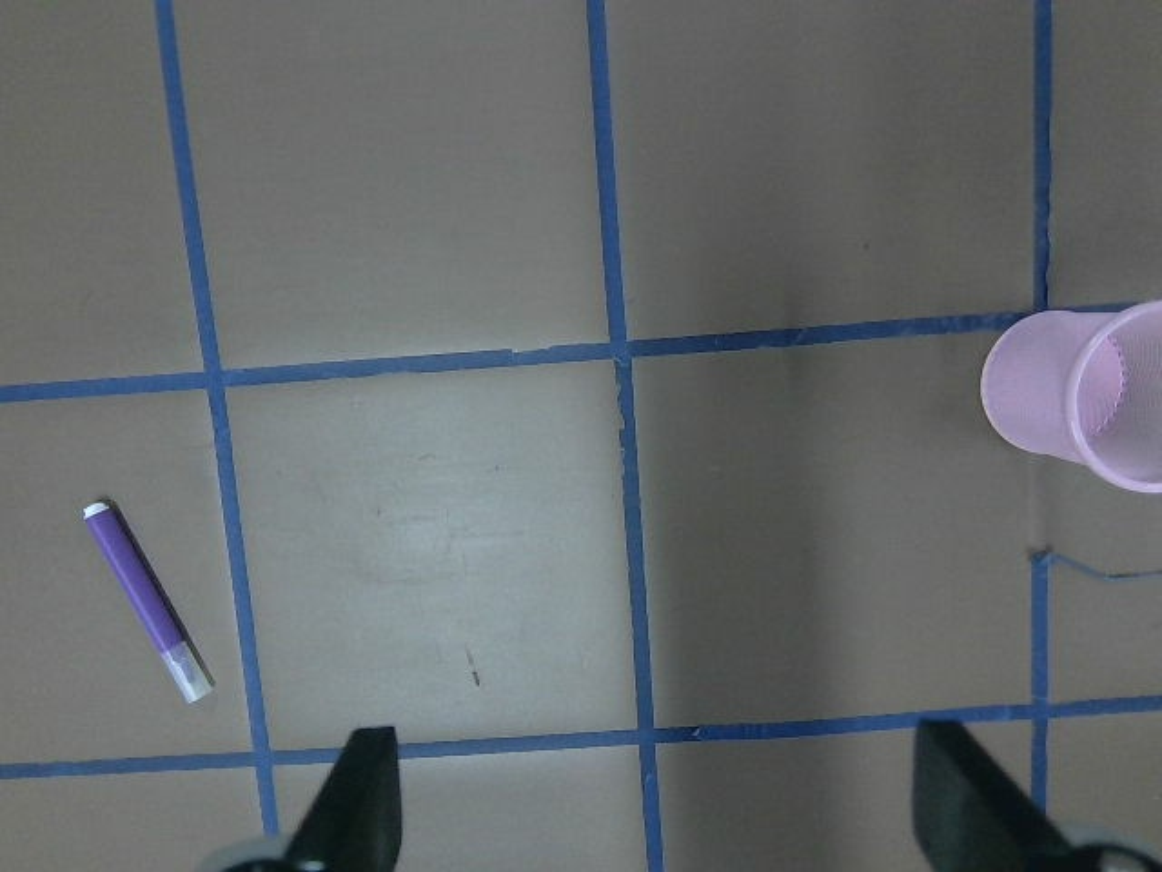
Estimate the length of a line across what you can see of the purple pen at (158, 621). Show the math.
Physical span ≈ 13.5 cm
Edge pixels: (93, 503), (201, 697)
Span in the image = √((201 − 93)² + (697 − 503)²) = 222 px
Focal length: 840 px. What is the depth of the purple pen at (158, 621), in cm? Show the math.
Depth = focal length × physical span ÷ span in the image = 840 × 13.5 ÷ 222 = 51.1 cm
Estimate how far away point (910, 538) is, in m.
0.502
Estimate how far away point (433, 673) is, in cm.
52.0
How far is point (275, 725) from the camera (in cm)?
52.8
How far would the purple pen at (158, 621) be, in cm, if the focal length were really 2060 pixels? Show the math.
Depth = focal length × physical span ÷ span in the image = 2060 × 13.5 ÷ 222 = 125.3 cm
